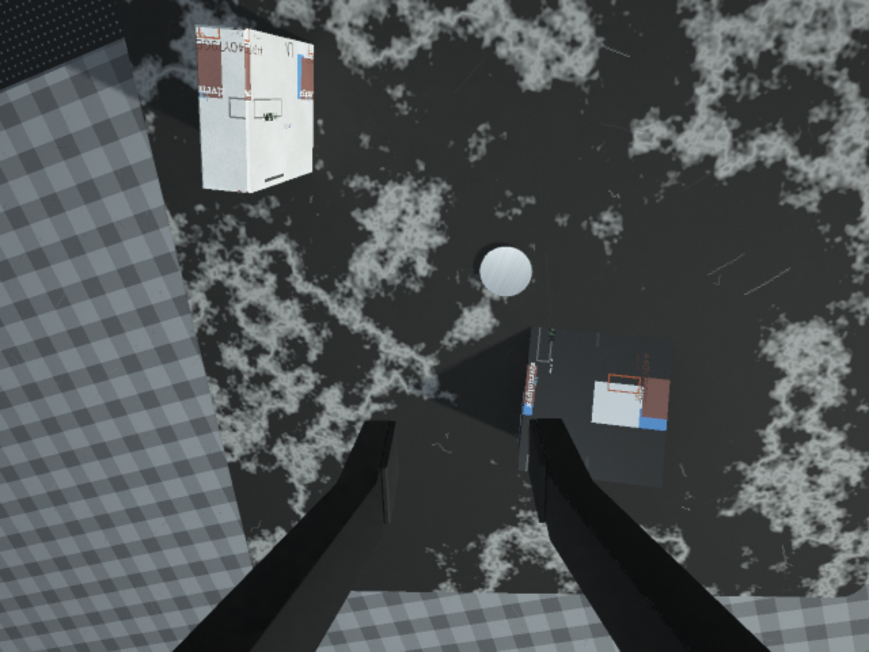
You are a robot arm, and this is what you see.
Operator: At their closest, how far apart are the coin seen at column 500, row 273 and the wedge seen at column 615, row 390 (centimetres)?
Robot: 1.9
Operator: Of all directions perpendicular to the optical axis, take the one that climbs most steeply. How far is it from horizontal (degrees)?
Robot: 21
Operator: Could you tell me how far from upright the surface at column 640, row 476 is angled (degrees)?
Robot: 64
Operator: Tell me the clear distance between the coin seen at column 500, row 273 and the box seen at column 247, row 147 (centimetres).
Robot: 9.5
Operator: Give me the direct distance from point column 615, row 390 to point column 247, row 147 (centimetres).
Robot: 20.6
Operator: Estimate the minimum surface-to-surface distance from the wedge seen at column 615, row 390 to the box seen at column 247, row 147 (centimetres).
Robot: 13.5
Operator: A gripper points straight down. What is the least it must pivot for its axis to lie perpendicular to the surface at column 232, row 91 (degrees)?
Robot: 0
